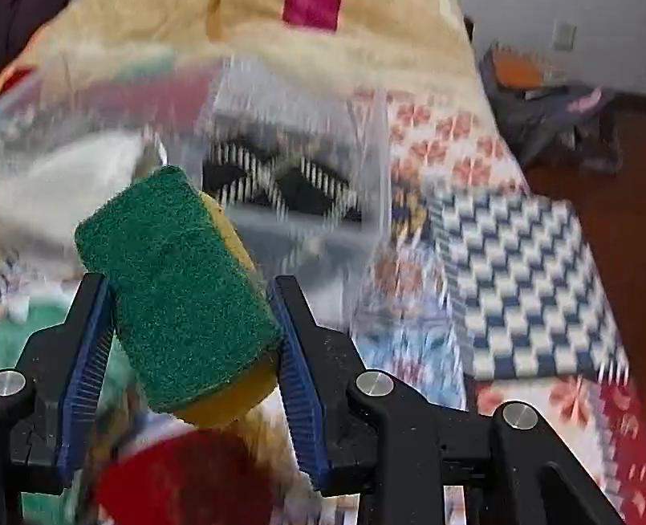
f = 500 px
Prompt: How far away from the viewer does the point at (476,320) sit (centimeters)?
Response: 29.7

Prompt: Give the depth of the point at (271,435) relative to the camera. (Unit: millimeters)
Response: 214

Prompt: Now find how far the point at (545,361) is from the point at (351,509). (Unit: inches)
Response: 5.8

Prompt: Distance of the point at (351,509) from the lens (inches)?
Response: 8.2

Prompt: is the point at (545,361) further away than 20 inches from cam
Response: no

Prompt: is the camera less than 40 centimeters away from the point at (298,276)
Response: yes

